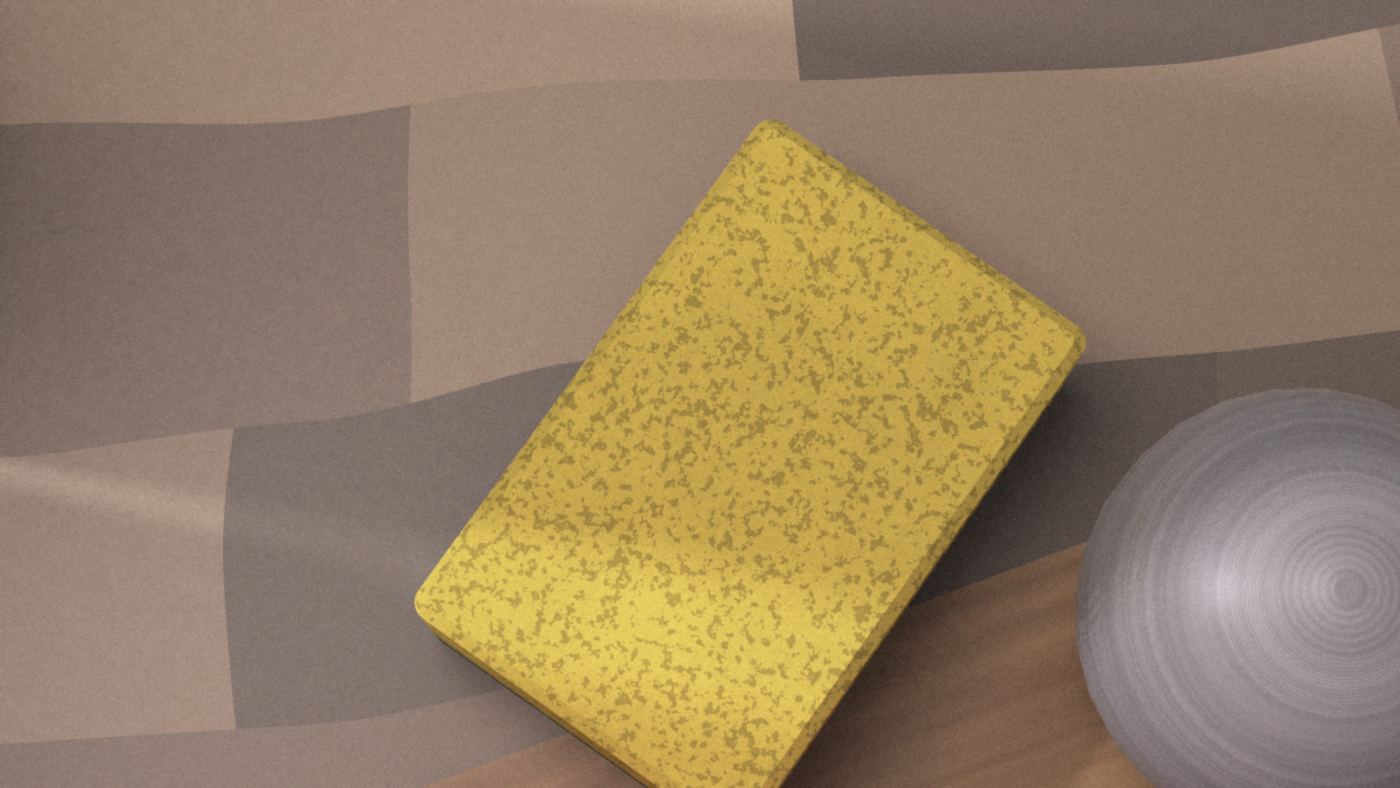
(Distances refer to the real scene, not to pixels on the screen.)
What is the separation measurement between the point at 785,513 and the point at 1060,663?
0.208 feet

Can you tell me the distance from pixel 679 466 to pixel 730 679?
0.034 metres

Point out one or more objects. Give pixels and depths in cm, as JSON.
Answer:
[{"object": "sponge", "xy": [750, 474], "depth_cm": 51.7}]

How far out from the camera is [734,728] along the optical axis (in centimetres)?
51.0

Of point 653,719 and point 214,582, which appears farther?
point 214,582

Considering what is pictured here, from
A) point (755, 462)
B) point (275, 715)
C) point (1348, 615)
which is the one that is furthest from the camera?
point (275, 715)

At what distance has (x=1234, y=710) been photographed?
48.7 cm

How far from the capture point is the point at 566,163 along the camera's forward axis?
1.857 feet

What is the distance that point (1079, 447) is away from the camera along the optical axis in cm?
55.8

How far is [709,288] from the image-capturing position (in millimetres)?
522

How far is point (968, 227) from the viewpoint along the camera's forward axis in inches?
22.21

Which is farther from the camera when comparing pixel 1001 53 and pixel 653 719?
pixel 1001 53

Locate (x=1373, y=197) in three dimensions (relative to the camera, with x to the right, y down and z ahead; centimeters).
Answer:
(11.4, -3.3, 56.5)

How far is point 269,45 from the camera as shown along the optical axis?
57.0 cm

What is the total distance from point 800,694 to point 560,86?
120mm

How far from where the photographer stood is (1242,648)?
1.590ft

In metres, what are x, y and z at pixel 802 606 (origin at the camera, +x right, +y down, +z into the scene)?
(0.016, 0.033, 0.513)
